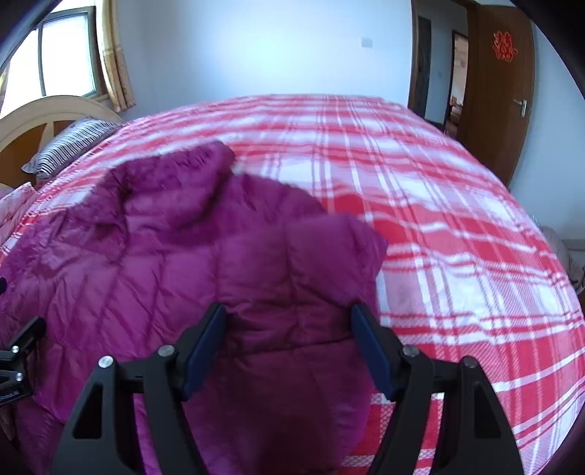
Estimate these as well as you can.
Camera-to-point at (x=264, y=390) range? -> roughly 8.6 centimetres
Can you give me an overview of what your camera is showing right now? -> A dark purple garment is spread out on a surface covered with red-and-white checked fabric, and black gripper fingers reach in from the bottom of the view. Behind it are a patterned cushion, a pale wall, a window with a curtain at the left, and a brown wooden panel at the right.
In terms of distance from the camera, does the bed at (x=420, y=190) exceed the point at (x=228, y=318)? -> yes
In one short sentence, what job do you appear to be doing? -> I appear to be handling a purple garment laid out on a bed, perhaps to fold or straighten it.
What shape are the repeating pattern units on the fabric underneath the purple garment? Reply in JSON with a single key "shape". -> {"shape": "square"}
